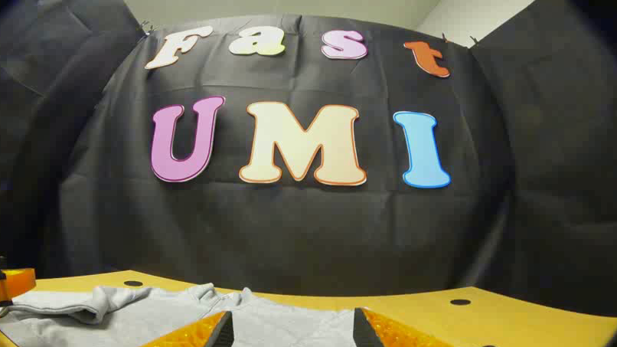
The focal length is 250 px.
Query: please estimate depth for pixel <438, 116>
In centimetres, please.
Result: 77.3 cm
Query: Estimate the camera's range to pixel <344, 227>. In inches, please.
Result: 26.1 in
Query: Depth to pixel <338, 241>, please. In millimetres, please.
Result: 653 mm
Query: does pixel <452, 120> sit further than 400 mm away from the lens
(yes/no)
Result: Yes
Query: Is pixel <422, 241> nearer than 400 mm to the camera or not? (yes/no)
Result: No
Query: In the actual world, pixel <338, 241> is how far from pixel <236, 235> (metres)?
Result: 0.288 m
